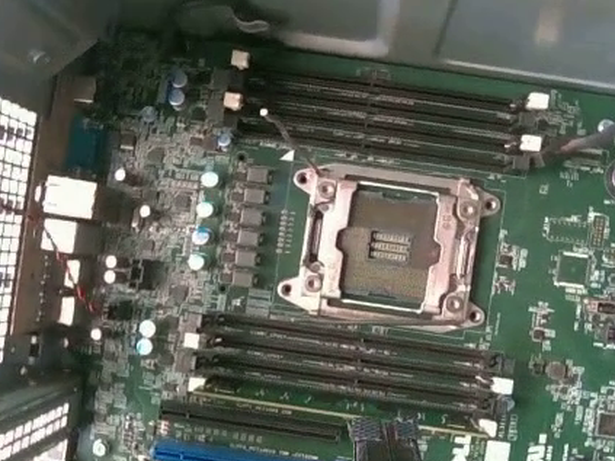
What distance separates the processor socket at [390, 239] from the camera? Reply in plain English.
Roughly 284mm from the viewpoint.
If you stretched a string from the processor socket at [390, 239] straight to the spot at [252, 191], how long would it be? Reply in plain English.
My estimate is 73mm.
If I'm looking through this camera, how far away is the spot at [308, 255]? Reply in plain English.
Around 287mm.
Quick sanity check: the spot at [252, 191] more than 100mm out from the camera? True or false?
true
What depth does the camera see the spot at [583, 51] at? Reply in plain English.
Maybe 243mm.
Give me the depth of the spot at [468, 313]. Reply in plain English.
Around 280mm.
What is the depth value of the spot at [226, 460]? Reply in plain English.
280mm or so.
